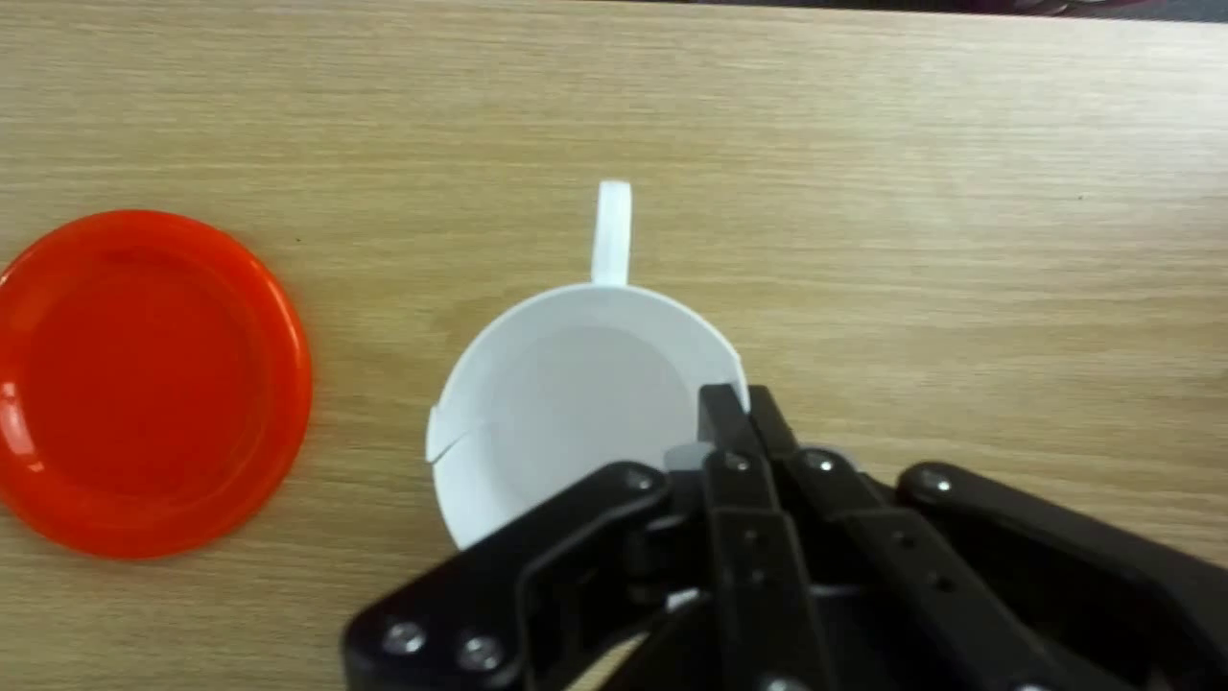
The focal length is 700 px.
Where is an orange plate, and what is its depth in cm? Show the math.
Pixel: (144, 384)
Edge pixels: (156, 211), (156, 558)
Apparent size = 558 − 211 = 347 px
True size ≈ 13.6 cm
Distance from the camera = focal length × true size ÷ apparent size = 700 × 13.6 ÷ 347 = 27.4 cm
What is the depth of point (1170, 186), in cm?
28.5
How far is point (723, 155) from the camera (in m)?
0.287
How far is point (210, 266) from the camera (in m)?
0.277
